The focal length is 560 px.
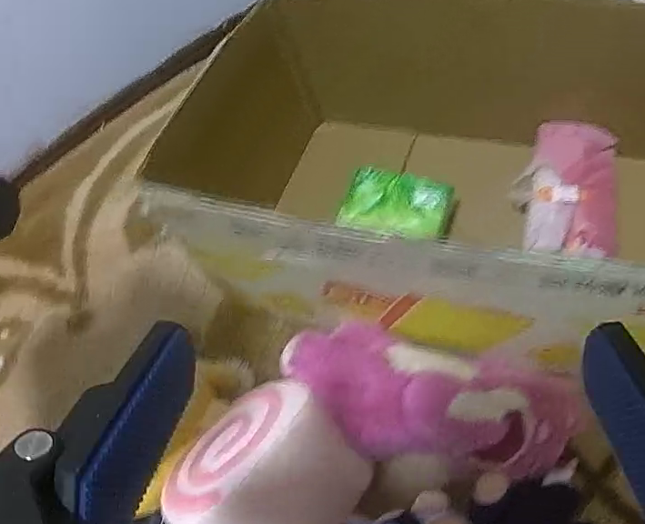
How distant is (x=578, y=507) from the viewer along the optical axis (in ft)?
0.625

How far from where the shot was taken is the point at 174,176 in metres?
0.252

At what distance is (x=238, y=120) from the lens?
29.0cm

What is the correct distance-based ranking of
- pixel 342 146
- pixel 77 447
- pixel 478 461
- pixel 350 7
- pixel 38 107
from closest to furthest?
pixel 77 447 < pixel 478 461 < pixel 350 7 < pixel 342 146 < pixel 38 107

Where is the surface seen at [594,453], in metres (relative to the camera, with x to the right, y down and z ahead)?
(0.116, 0.089, 0.218)

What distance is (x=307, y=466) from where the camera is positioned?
7.93 inches

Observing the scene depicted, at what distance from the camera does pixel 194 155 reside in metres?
0.261

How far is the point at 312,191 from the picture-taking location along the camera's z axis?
341 mm

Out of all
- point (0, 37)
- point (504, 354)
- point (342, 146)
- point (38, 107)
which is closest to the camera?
point (504, 354)

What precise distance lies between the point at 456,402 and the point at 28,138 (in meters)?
1.185

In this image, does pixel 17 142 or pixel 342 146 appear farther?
pixel 17 142

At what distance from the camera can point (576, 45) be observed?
0.787 ft

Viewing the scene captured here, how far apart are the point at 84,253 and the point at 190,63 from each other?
0.957 metres

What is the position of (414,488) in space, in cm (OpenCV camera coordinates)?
(3.8, 10.1, 23.3)

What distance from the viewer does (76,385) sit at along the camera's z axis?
305 millimetres

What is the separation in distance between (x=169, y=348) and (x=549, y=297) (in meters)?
0.129

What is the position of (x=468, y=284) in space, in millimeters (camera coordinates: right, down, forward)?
(50, 8, 188)

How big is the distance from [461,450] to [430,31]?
204mm

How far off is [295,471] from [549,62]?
0.740ft

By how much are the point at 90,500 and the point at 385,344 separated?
182mm

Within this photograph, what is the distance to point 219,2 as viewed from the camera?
1.193 meters

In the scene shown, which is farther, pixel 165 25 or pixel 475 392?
pixel 165 25
